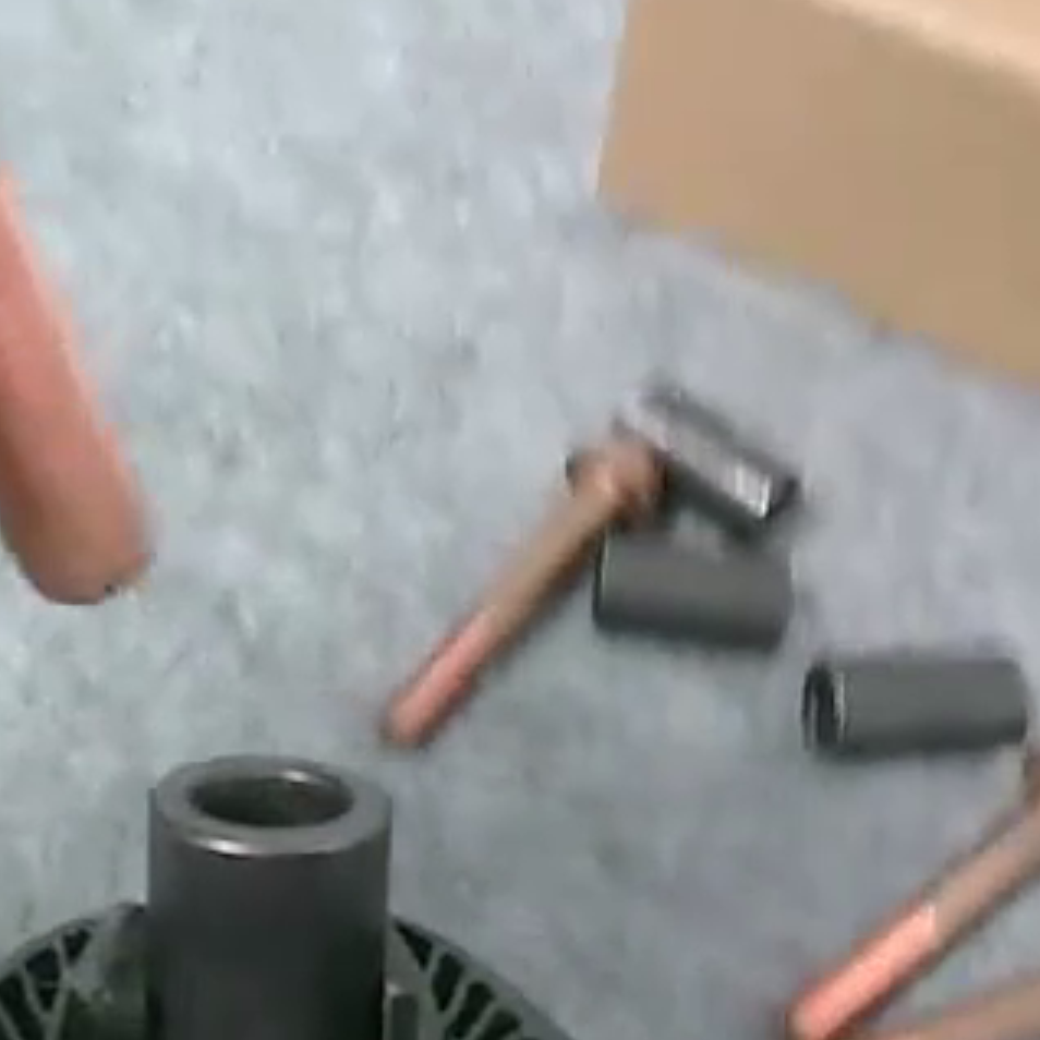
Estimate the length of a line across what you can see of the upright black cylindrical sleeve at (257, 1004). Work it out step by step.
Actual span ≈ 1.9 cm
Endpoints: (148, 1004), (381, 1004)
Span in pixels = 381 − 148 = 233 px
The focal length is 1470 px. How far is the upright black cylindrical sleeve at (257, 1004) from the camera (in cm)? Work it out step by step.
Depth = focal length × actual span / span in pixels = 1470 × 1.9 / 233 = 12.0 cm
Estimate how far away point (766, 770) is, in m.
0.267
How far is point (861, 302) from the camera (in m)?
0.314
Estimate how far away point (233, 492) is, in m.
0.300
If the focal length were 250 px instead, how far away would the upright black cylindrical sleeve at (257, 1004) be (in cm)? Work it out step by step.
Depth = focal length × actual span / span in pixels = 250 × 1.9 / 233 = 2.0 cm
